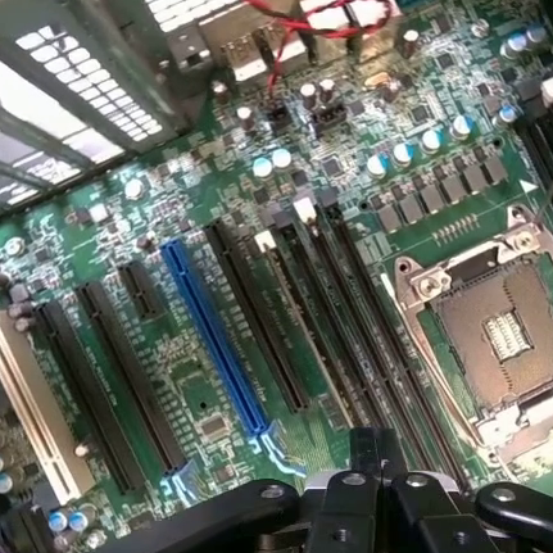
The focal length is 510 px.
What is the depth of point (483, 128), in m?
0.226
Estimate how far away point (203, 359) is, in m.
0.225
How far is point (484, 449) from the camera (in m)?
0.223
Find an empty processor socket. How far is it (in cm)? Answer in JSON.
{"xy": [504, 335], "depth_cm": 22.5}
